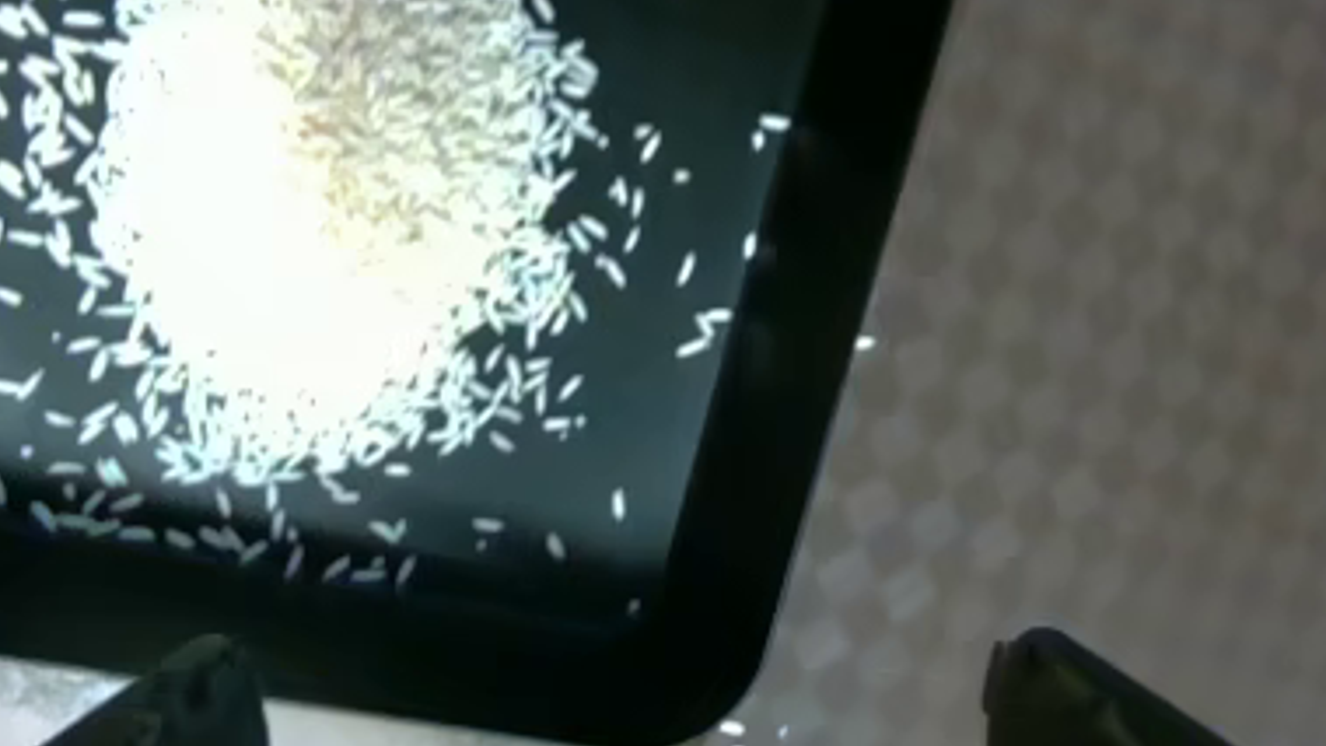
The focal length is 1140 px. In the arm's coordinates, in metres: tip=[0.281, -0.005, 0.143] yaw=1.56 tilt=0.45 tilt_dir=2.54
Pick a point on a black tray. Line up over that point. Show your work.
Black tray: at (596, 646)
Where the gripper would land: (425, 391)
Gap right in the picture ≈ 0.037 m
Gap up in the picture ≈ -0.059 m
Picture right, in the arm's axes = (cos(yaw), sin(yaw)) = (cos(1.56), sin(1.56)) = (0.011, 1.000)
Picture up, in the arm's axes = (-sin(yaw), cos(yaw)) = (-1.000, 0.011)
Move = gap right × picture right + gap up × picture up = 0.037 × (0.011, 1.000) + (-0.059) × (-1.000, 0.011) = (0.059, 0.036) m
Goal = tip + move = (0.281, -0.005) + (0.059, 0.036) = (0.340, 0.031) m
Length of the move = √(0.059² + 0.036²) = 0.069 m
Lined up before moving (within 0.02 m)? 0.069 ≥ 0.02, so no
